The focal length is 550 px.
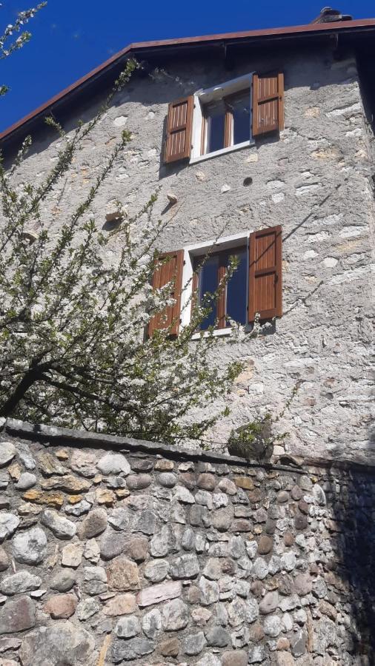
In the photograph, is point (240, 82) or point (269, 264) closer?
point (269, 264)

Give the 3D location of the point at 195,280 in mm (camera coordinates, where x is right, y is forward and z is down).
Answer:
(88, 6223, -599)

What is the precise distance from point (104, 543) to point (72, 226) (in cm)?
167

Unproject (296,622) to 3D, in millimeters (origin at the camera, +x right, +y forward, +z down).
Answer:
(719, 3646, 1923)

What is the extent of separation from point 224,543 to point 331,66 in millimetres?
5683

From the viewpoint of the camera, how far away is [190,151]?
6.88m

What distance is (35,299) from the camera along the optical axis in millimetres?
2939

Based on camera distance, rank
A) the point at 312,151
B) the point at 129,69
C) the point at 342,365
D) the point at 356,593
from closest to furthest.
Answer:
1. the point at 129,69
2. the point at 356,593
3. the point at 342,365
4. the point at 312,151

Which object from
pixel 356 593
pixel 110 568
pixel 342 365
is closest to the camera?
pixel 110 568

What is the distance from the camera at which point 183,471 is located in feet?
9.91

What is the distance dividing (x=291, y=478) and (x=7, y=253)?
164 inches

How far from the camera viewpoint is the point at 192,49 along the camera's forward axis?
7309 millimetres

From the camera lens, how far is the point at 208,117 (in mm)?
7379

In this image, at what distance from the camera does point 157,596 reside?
2674 millimetres

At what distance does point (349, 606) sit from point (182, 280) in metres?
3.55

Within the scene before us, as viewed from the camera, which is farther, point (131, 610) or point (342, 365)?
point (342, 365)

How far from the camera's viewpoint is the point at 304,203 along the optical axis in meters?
5.88

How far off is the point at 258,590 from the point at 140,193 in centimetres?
512

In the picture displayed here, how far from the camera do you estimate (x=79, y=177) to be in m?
7.71

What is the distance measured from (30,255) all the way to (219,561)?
2013 millimetres

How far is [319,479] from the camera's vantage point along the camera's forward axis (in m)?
4.35

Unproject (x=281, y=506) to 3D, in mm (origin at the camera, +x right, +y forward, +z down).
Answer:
(649, 3781, 1194)
